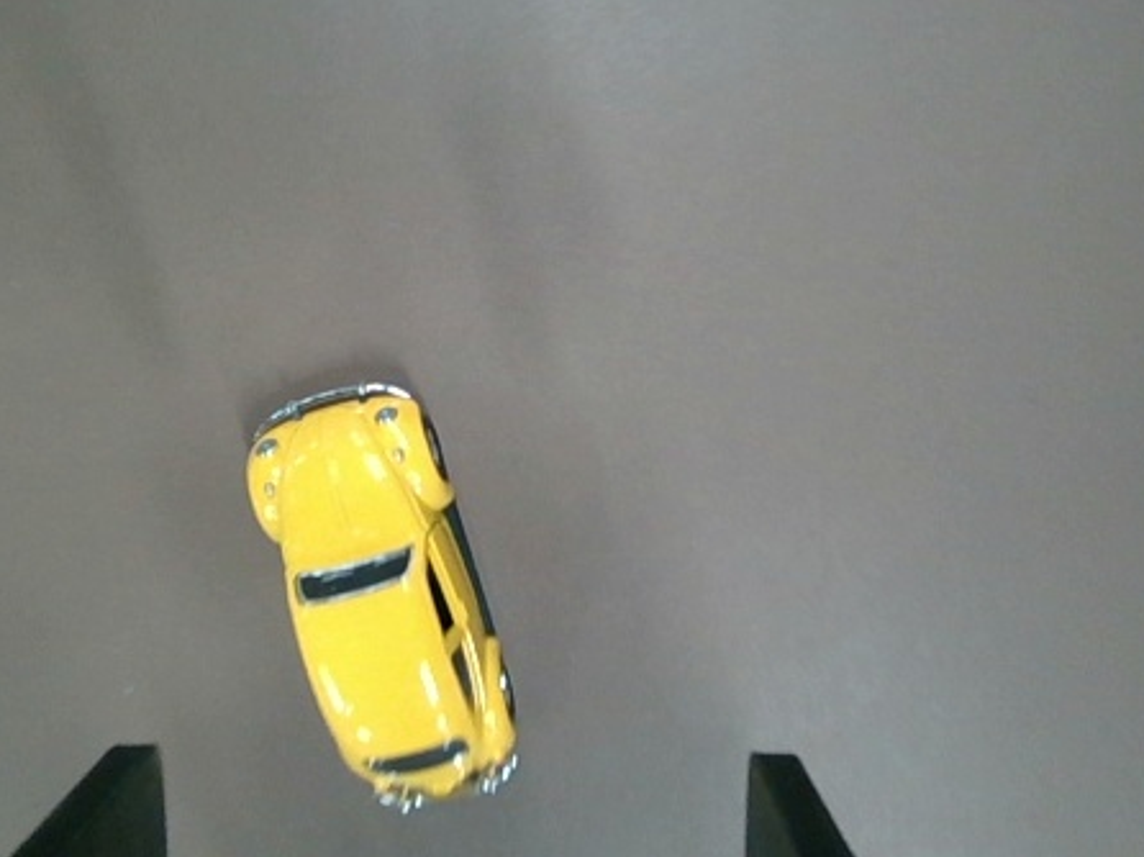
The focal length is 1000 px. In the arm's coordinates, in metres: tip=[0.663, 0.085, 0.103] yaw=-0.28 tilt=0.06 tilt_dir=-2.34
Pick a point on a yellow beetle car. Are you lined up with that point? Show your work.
Yellow beetle car: at (386, 604)
Where the gripper would land: (495, 570)
Gap right in the image ≈ -0.024 m
Gap up in the image ≈ 0.004 m
Image right, in the arm's axes = (cos(yaw), sin(yaw)) = (cos(-0.28), sin(-0.28)) = (0.961, -0.276)
Image up, in the arm's axes = (-sin(yaw), cos(yaw)) = (0.276, 0.961)
Move = gap right × image right + gap up × image up = -0.024 × (0.961, -0.276) + 0.004 × (0.276, 0.961) = (-0.022, 0.010) m
New position = tip + move = (0.663, 0.085) + (-0.022, 0.010) = (0.641, 0.095) m
Distance to move = √((-0.022)² + 0.010²) = 0.024 m
Lined up (within 0.02 m)? 0.024 ≥ 0.02, so no
